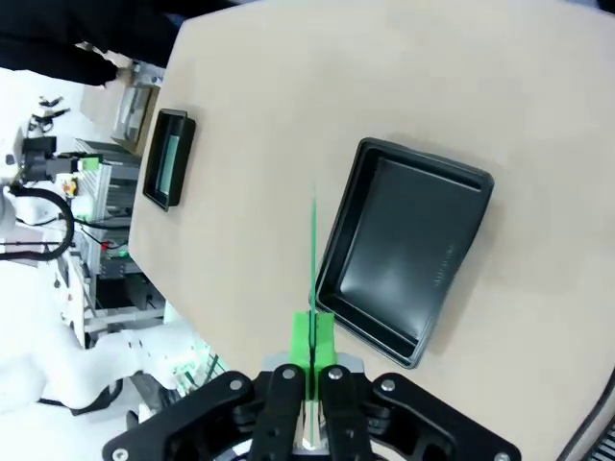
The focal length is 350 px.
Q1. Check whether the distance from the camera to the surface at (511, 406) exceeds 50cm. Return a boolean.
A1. False

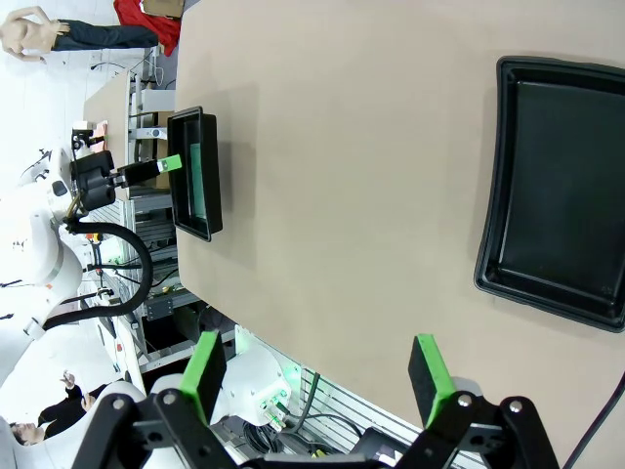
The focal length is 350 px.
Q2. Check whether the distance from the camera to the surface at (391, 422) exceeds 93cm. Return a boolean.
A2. False

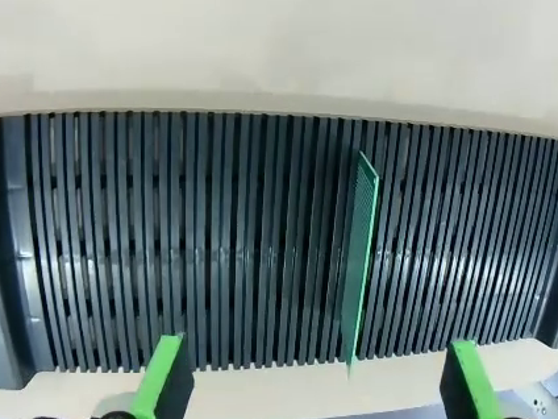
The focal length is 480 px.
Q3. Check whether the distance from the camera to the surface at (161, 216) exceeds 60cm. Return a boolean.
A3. False

